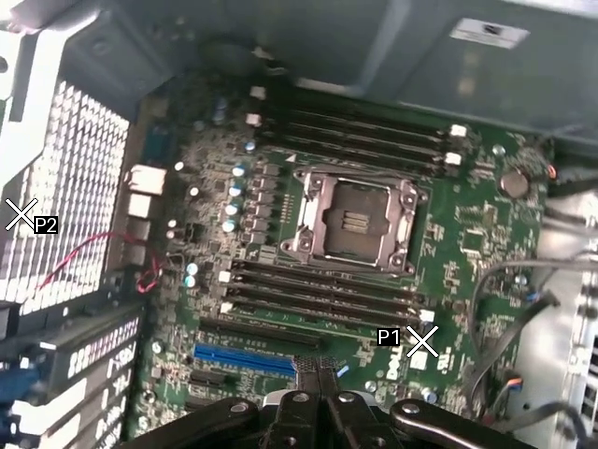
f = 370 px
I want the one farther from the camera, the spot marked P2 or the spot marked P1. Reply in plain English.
Comparing the spot marked P2 with the spot marked P1, the object at greater depth is the spot marked P1.
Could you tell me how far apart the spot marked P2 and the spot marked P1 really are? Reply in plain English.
Going straight from the spot marked P2 to the spot marked P1 covers 0.262m.
